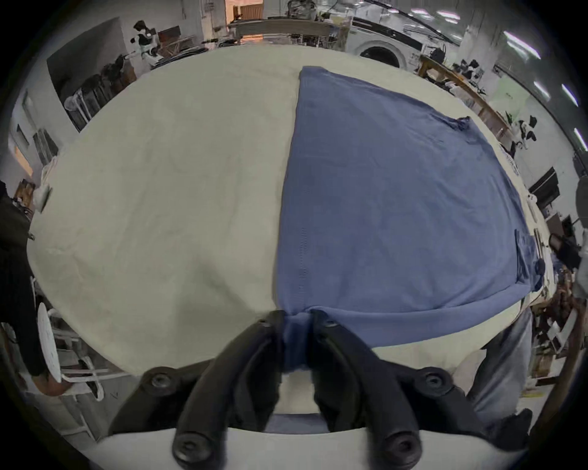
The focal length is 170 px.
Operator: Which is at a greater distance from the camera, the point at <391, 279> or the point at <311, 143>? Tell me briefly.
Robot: The more distant is the point at <311, 143>.
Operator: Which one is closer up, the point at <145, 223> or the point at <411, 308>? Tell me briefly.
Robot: The point at <145, 223>.
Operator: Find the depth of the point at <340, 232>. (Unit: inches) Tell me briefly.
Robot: About 6.5 inches from the camera.
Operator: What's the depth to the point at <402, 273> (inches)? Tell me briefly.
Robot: It's about 6.4 inches away.
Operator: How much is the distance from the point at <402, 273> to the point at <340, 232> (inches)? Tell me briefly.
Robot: About 3.3 inches, straight-line.
